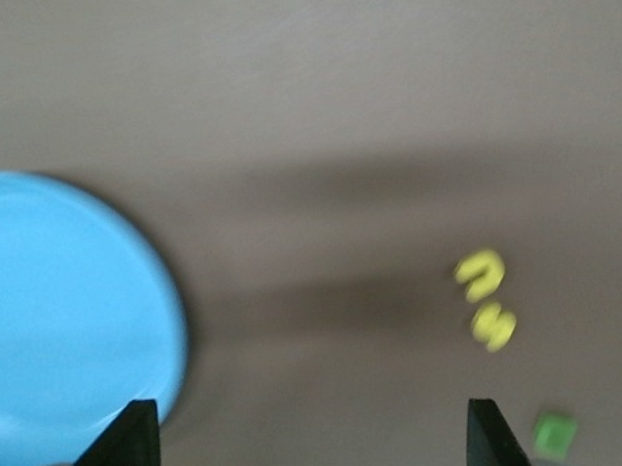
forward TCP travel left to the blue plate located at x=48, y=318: 15.8 cm
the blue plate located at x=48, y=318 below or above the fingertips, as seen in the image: Above
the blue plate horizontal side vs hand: Left
